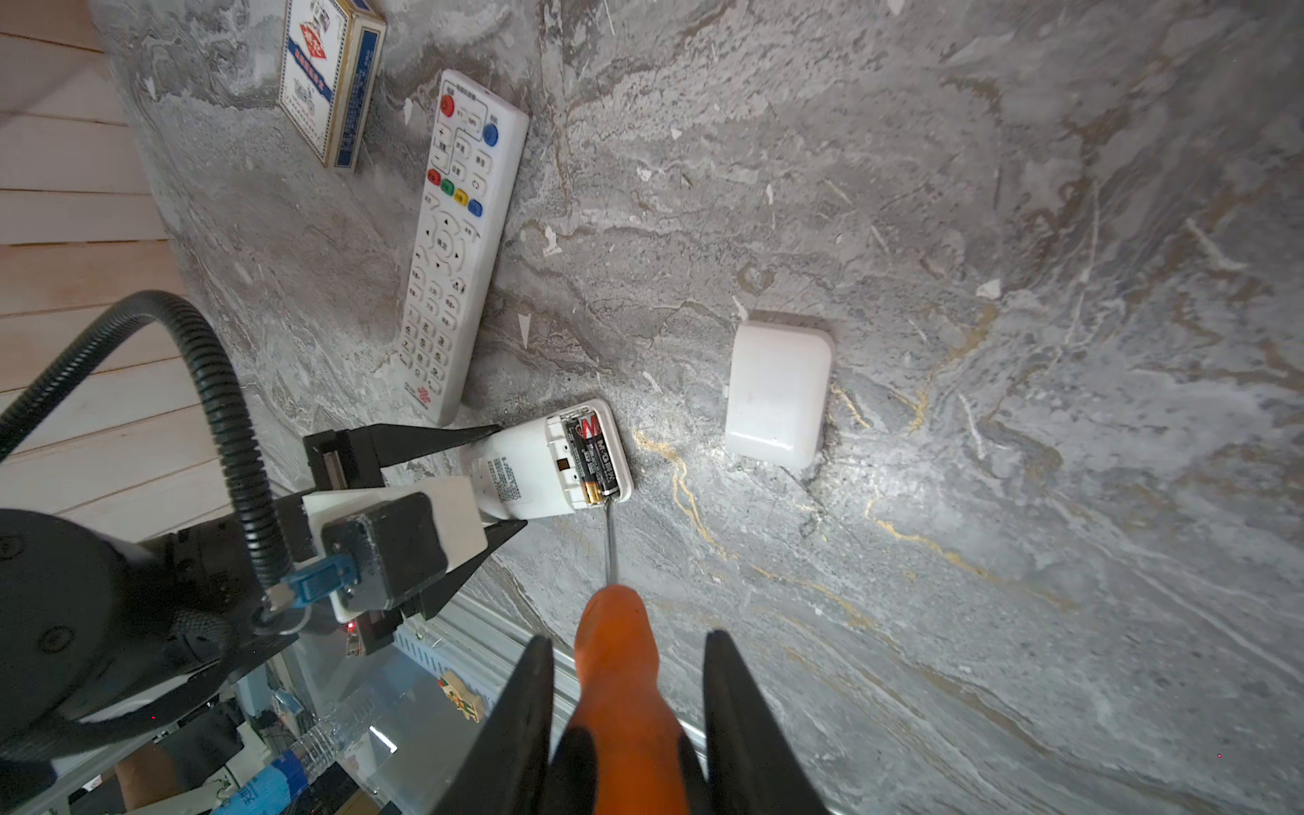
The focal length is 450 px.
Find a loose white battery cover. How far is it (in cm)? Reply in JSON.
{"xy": [776, 388], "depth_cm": 17.8}
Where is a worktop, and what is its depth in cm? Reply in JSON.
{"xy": [989, 211], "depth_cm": 13.8}
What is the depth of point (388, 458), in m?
0.230
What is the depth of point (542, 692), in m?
0.079
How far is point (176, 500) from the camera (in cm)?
62.6
